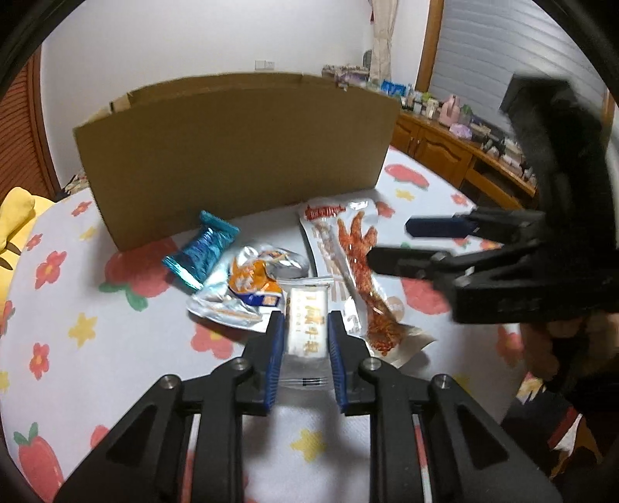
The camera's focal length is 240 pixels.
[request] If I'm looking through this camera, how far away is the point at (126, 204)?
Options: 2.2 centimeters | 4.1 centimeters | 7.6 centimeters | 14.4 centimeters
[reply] 14.4 centimeters
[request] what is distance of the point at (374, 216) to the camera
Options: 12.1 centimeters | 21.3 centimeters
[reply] 21.3 centimeters
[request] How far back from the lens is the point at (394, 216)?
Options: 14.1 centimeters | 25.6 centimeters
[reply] 25.6 centimeters
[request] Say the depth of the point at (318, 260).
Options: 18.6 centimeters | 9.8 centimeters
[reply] 18.6 centimeters
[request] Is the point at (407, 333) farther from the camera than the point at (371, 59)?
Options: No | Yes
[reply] No
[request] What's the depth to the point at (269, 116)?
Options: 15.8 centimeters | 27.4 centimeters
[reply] 15.8 centimeters
